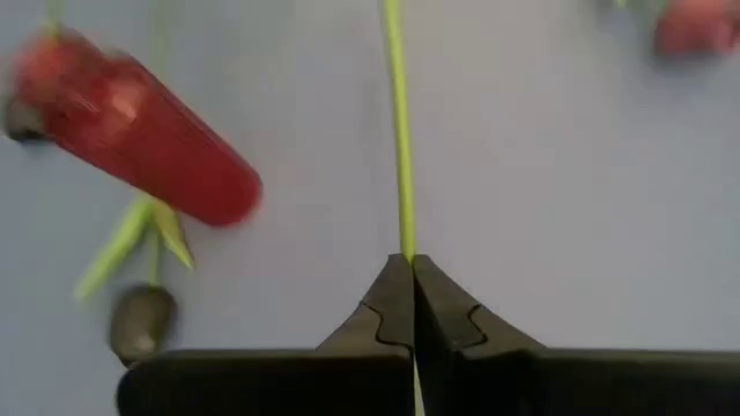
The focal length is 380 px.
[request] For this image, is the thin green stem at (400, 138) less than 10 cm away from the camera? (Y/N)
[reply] N.
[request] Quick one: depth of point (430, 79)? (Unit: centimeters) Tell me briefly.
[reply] Approximately 28.2 cm.
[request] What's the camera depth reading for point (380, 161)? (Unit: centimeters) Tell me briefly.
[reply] Its depth is about 26.3 cm.
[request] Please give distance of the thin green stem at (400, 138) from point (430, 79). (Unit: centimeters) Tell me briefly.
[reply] The distance is about 5.7 cm.
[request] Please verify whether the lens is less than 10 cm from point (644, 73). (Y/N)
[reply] N.
